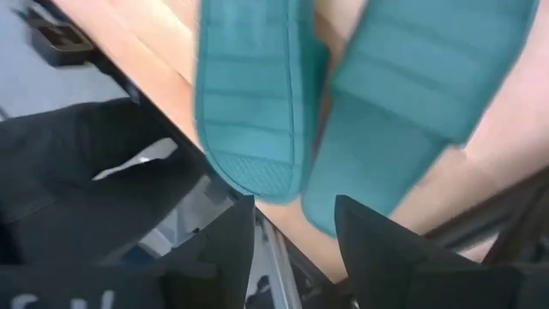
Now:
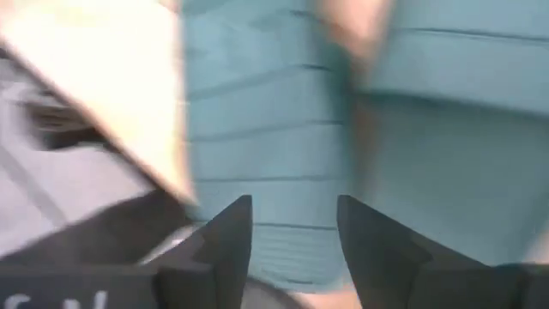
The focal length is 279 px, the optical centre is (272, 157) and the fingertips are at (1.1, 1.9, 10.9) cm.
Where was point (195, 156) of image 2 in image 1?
[199, 101]
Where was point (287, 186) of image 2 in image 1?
[270, 135]
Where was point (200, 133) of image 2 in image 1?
[207, 86]
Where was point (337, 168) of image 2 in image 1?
[306, 130]
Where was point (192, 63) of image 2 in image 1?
[207, 30]
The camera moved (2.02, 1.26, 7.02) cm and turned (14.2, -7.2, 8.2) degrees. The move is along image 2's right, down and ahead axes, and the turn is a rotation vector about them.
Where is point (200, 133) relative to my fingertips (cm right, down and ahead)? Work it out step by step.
In image 1: (207, 86)
Lens distortion: small
With the camera's turn undone = (207, 86) rotated by (-14.2, 7.2, -8.2) degrees = (240, 164)
Disparity in x = 240 − 200 = 40 px
Pixels from centre = 240 − 272 = -32 px
Depth = (focal length × move right − pixels from centre × move ahead) / disparity = (279 × 2.02 − (-32) × 7.02) / 40 = (563.58 − (-224.64)) / 40 = 788.22 / 40 = 19.7 cm
Right of the camera = (x − centre x) × depth / focal length = (200 − 272) × 19.7 / 279 = -5.1 cm
Down from the camera = (y − centre y) × depth / focal length = (133 − 157) × 19.7 / 279 = -1.7 cm
From the fingertips = (right, down, depth) − fingertips = (-5.1, -1.7, 19.7) − (1.1, 1.9, 10.9) = (-6.2, -3.6, 8.8) cm
Between the fingers? no
